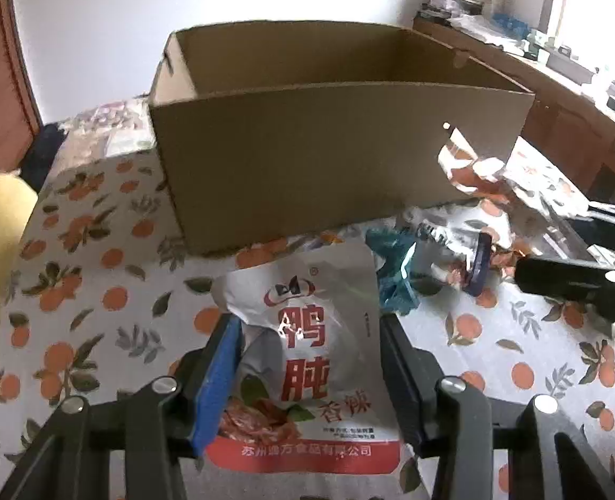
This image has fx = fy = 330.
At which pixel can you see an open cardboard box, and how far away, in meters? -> (339, 142), 0.194 m
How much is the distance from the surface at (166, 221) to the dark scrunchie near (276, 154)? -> This image doesn't seem to have a dark scrunchie in it.
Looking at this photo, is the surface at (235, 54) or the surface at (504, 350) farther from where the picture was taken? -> The surface at (235, 54).
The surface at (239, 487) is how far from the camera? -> Roughly 0.133 m.
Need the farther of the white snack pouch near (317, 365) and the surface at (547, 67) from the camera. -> The surface at (547, 67).
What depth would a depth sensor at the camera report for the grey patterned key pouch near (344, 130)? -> This photo doesn't show any grey patterned key pouch.
